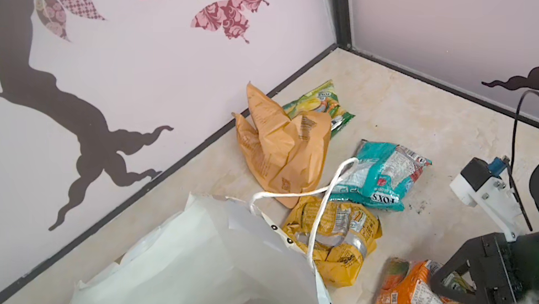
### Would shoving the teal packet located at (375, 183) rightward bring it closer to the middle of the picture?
No.

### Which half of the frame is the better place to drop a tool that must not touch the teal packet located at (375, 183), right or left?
Left.

